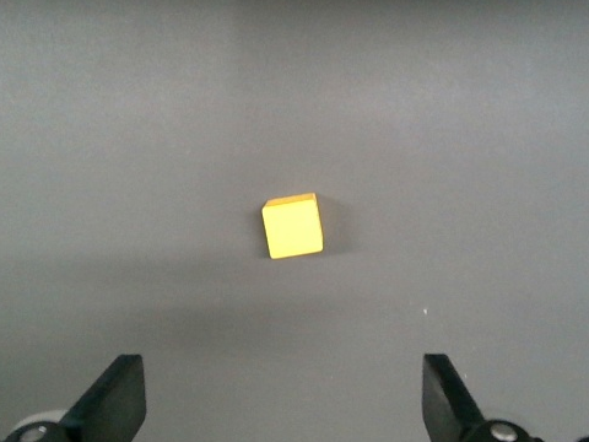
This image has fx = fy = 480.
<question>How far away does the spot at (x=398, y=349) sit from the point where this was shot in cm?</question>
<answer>About 51.3cm</answer>
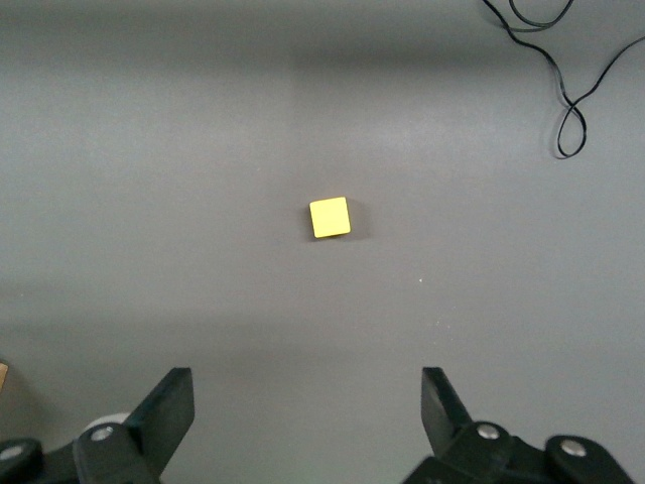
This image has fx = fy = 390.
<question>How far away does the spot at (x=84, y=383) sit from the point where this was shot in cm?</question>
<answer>About 65.2cm</answer>
